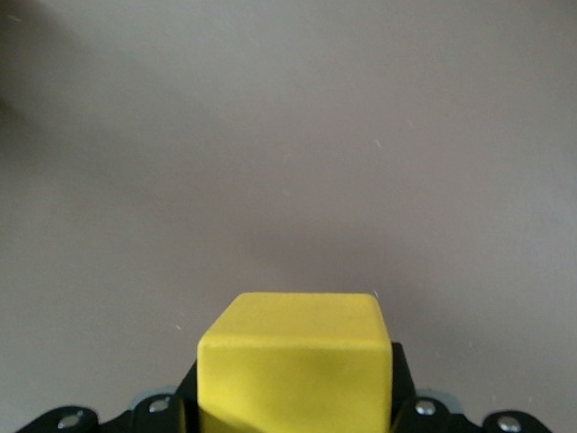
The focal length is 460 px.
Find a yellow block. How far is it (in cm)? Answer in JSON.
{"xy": [296, 364], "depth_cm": 11.6}
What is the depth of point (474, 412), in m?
0.473
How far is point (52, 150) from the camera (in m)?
0.416
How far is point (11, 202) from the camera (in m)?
0.423
